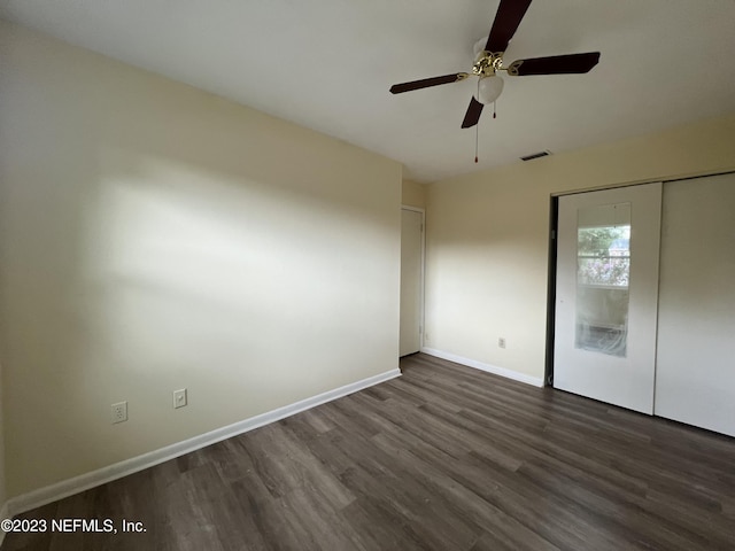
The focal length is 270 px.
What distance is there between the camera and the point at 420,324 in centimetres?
407

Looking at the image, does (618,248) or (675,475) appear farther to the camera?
(618,248)

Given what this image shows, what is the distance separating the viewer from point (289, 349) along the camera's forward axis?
2.35m

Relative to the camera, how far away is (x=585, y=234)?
9.01 ft

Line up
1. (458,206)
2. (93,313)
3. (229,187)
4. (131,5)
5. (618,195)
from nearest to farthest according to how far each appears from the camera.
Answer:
(131,5) < (93,313) < (229,187) < (618,195) < (458,206)

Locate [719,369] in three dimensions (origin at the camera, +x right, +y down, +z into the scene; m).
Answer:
(2.77, 0.74, 2.15)

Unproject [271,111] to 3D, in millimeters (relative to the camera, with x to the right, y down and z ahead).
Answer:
(-755, -1289, 2154)

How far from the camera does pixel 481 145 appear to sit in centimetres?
267

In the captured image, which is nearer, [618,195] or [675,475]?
[675,475]

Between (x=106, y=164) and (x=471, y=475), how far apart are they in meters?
2.87

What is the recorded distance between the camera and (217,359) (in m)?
1.99

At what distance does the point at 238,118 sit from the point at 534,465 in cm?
319

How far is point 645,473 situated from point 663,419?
994 mm

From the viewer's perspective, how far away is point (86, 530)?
1334mm

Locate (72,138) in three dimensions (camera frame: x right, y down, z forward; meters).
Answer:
(-1.62, -0.75, 1.50)

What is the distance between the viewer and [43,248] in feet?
4.74

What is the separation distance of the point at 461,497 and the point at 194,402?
1.81 metres

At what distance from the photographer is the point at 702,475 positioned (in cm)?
173

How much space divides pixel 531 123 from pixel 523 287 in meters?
1.68

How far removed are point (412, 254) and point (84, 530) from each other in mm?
3620

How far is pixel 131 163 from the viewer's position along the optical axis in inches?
65.4

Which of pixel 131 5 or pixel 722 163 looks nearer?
pixel 131 5

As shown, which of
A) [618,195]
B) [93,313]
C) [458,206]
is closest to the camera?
[93,313]
